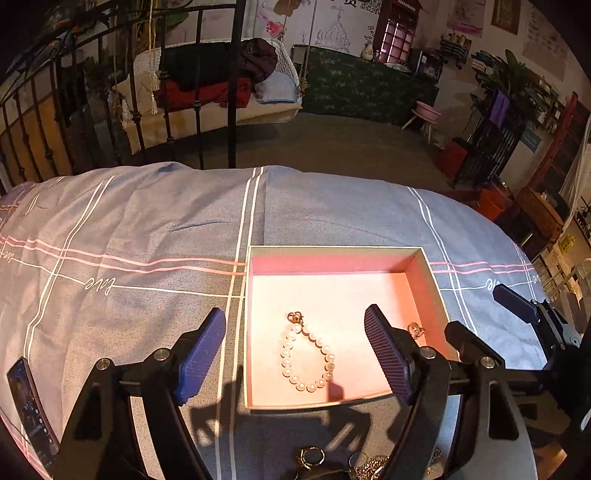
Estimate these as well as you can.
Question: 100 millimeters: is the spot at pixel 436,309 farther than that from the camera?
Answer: Yes.

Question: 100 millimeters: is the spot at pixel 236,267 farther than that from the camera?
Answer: Yes.

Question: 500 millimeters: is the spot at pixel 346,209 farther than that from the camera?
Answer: No.

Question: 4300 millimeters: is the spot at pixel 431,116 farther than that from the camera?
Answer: No.

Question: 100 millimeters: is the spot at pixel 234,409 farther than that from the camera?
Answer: Yes.

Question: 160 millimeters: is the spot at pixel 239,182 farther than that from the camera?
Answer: Yes.

